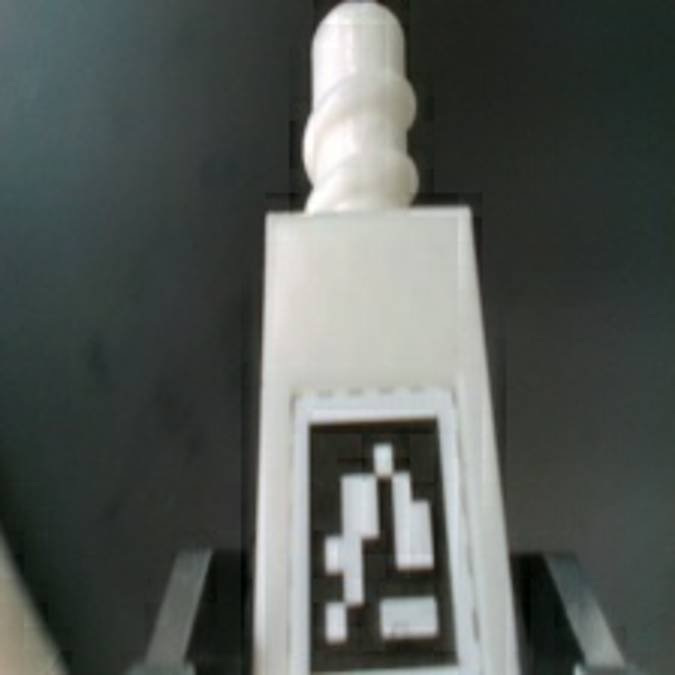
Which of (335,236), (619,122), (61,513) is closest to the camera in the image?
(335,236)

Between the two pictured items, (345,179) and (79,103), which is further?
(79,103)

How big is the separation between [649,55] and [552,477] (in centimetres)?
8.9

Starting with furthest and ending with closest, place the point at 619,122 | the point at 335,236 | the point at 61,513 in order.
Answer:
the point at 61,513 → the point at 619,122 → the point at 335,236

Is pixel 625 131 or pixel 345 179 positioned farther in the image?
pixel 625 131

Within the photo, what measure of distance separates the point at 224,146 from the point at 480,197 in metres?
0.094

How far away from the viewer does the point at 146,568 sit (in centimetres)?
19.0

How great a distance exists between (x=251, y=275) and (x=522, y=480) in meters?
0.109

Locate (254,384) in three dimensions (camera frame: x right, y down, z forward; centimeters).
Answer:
(-3.3, 1.1, 18.1)

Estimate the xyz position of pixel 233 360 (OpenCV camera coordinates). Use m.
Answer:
(-0.041, 0.006, 0.181)

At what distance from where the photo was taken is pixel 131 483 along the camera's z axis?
18.8 cm

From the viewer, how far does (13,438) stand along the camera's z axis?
19.1 cm

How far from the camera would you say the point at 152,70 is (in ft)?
0.580

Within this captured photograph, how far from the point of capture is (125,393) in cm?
18.6

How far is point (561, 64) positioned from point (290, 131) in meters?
0.096

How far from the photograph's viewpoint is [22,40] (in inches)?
7.08

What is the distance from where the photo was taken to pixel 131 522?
0.621 ft

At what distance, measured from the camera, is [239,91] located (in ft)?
0.573

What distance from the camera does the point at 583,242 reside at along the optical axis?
0.170 m

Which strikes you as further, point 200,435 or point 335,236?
point 200,435

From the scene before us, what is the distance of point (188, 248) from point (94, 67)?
2.01 inches

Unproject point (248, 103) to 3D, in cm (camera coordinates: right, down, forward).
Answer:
(-3.4, -4.7, 17.5)

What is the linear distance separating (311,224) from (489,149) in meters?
0.086
